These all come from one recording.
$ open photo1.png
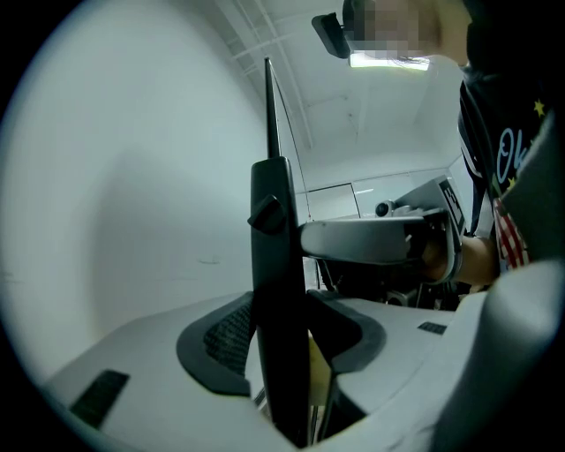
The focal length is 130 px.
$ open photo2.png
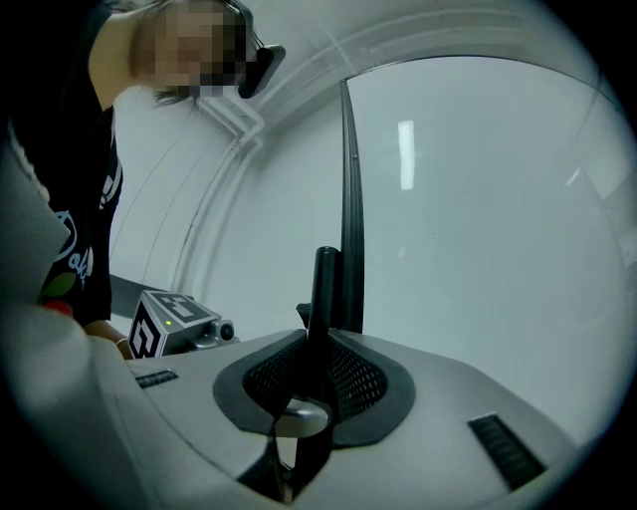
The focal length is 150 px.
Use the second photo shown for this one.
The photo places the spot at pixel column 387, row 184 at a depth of 62.8 cm.
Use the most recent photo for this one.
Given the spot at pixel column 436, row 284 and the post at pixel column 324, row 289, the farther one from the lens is the spot at pixel column 436, row 284.
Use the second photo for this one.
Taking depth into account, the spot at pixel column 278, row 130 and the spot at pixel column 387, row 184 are 198.4 cm apart.
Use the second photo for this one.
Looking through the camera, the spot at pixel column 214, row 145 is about 114.8 cm away.
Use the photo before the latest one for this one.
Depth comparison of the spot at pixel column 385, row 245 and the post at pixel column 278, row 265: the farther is the post at pixel column 278, row 265.
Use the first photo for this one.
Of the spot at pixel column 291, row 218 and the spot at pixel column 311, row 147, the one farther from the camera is the spot at pixel column 311, row 147.
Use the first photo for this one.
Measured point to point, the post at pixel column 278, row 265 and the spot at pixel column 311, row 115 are 272.7 cm apart.
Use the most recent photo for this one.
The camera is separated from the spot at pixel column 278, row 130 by 171.4 cm.
